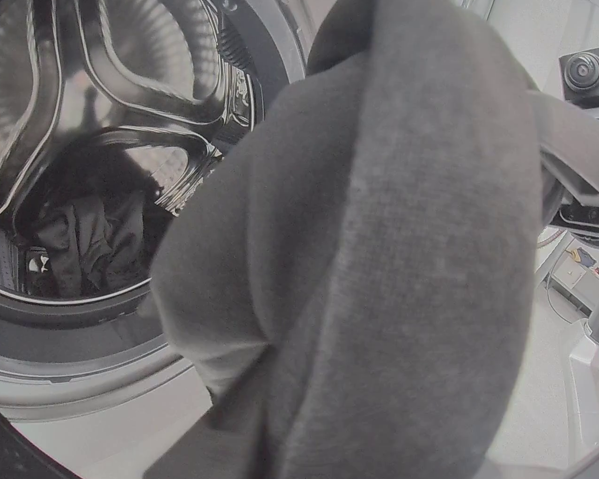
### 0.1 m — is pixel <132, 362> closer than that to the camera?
no

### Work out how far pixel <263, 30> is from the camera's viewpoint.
10.7 cm

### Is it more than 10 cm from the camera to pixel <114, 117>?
yes

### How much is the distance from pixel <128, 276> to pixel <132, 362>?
9.8 cm

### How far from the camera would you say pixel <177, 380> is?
28.3 cm

